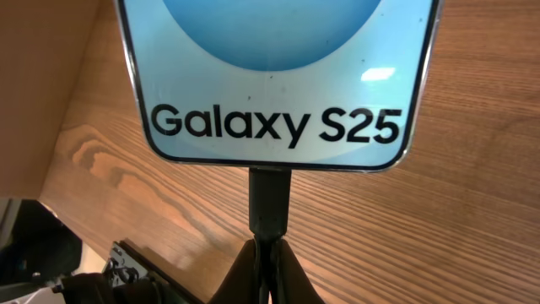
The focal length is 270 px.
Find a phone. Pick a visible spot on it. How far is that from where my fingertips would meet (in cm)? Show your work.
Where the fingertips would meet: pixel (266, 251), depth: about 9.5 cm
Phone: pixel (278, 81), depth: about 6.3 cm
Ahead = object depth - fingertip depth = 6.3 - 9.5 = -3.2 cm
Right of the fingertips: about 0.3 cm
Down from the fingertips: about -5.1 cm
Total distance = sqrt(ahead^2 + right^2 + down^2) = sqrt((-3.2)^2 + 0.3^2 + (-5.1)^2) = 6.0 cm
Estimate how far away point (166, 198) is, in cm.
48.5
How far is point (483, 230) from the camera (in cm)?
26.2
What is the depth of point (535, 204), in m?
0.247
